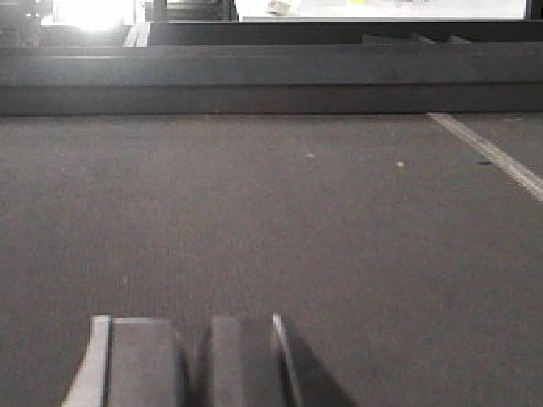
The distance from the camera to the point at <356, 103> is one hundred one centimetres.
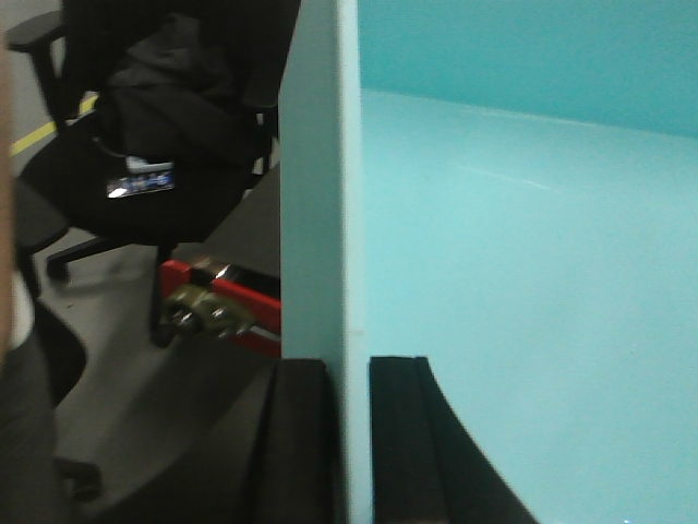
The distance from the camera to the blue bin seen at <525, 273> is twenty-three centimetres.
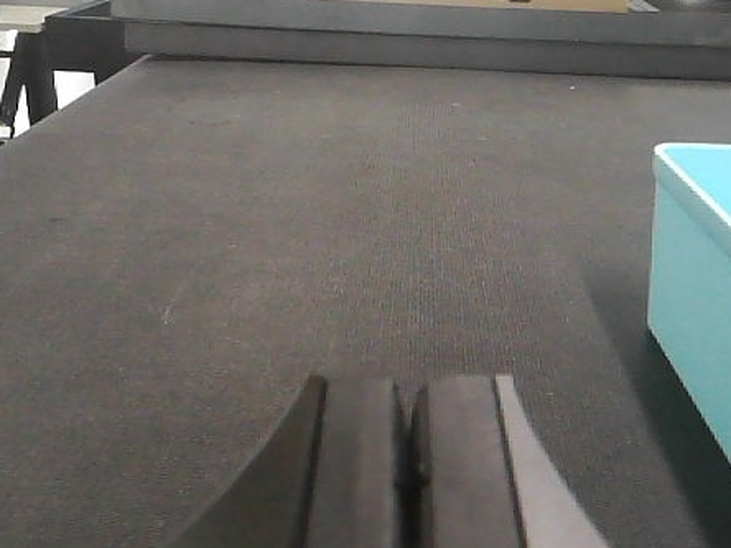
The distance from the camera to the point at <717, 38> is ninety-nine centimetres.
